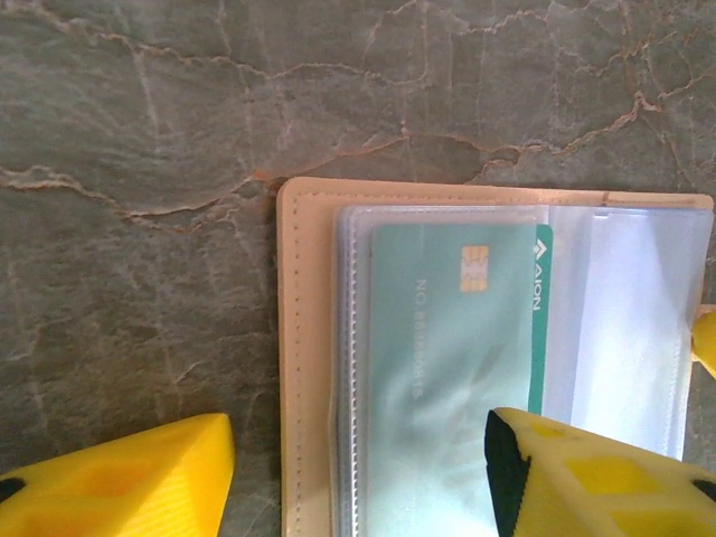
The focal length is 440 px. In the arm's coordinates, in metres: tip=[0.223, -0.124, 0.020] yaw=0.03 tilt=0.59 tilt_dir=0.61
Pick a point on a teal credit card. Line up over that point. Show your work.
Teal credit card: pixel (461, 290)
Going straight down, the gripper lands at: (345, 420)
Gap right in the picture ≈ 0.029 m
Gap up in the picture ≈ 0.027 m
Picture right, in the arm's axes = (cos(yaw), sin(yaw)) = (cos(0.03), sin(0.03)) = (1.000, 0.030)
Picture up, in the arm's axes = (-sin(yaw), cos(yaw)) = (-0.030, 1.000)
Move = gap right × picture right + gap up × picture up = 0.029 × (1.000, 0.030) + 0.027 × (-0.030, 1.000) = (0.028, 0.028) m
New position = tip + move = (0.223, -0.124) + (0.028, 0.028) = (0.251, -0.096) m
Length of the move = √(0.028² + 0.028²) = 0.040 m
Lined up to begin with (within 0.02 m)? 0.040 ≥ 0.02, so no
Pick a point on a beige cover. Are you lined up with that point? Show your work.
Beige cover: pixel (309, 200)
Going straight down, the gripper lands at: (345, 420)
Gap right in the picture ≈ -0.005 m
Gap up in the picture ≈ 0.049 m
Picture right, in the arm's axes = (cos(yaw), sin(yaw)) = (cos(0.03), sin(0.03)) = (1.000, 0.030)
Picture up, in the arm's axes = (-sin(yaw), cos(yaw)) = (-0.030, 1.000)
Move = gap right × picture right + gap up × picture up = -0.005 × (1.000, 0.030) + 0.049 × (-0.030, 1.000) = (-0.006, 0.049) m
New position = tip + move = (0.223, -0.124) + (-0.006, 0.049) = (0.217, -0.075) m
Length of the move = √((-0.006)² + 0.049²) = 0.049 m
Lined up (within 0.02 m)? 0.049 ≥ 0.02, so no
